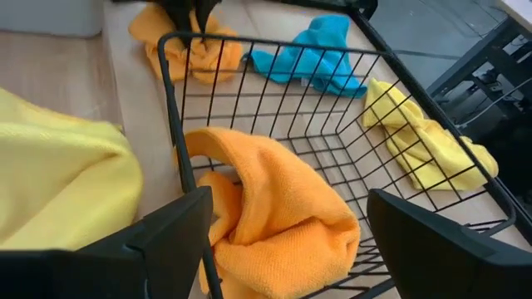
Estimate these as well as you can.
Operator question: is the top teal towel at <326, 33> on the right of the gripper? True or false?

true

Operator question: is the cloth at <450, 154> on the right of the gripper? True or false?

true

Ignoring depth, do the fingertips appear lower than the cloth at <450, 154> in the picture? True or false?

true

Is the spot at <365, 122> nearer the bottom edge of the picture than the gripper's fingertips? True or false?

false

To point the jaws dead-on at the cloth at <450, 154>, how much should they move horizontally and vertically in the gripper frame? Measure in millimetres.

right by 263 millimetres, down by 92 millimetres

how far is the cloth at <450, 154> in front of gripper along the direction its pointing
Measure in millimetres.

280 millimetres

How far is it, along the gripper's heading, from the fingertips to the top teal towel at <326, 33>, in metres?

0.396 metres

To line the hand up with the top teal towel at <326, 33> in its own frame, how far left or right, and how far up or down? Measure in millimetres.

right by 86 millimetres, up by 81 millimetres

